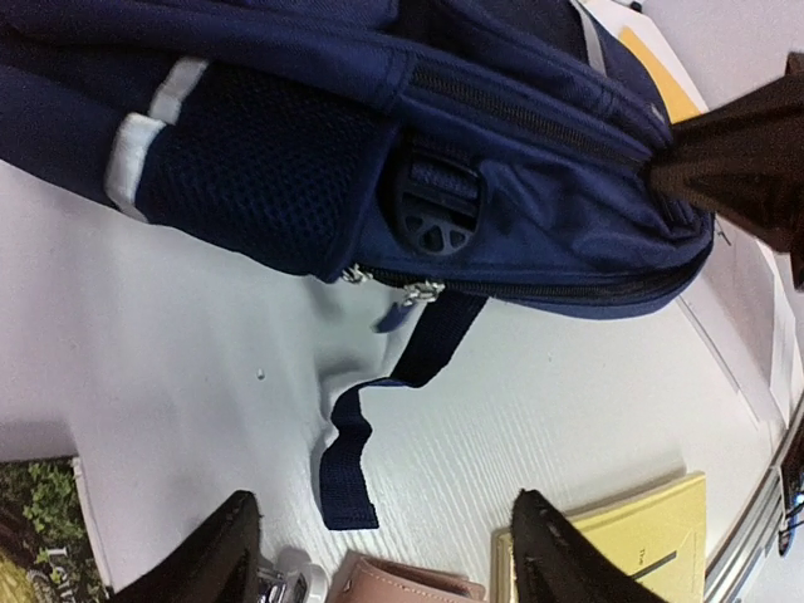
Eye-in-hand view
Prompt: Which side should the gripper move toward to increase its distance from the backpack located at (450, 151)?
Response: left

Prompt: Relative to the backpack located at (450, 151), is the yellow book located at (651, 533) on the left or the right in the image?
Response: right

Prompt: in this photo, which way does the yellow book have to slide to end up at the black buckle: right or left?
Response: left

